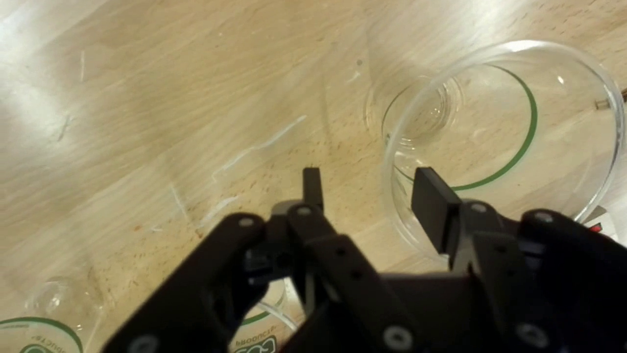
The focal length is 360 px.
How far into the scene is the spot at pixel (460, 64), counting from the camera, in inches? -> 9.2
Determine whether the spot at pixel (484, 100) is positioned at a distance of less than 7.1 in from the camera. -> No.
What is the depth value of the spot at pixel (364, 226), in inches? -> 10.5
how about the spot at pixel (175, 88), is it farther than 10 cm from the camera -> Yes.
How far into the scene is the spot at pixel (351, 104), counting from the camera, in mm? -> 237
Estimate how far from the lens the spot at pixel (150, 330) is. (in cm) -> 7.5
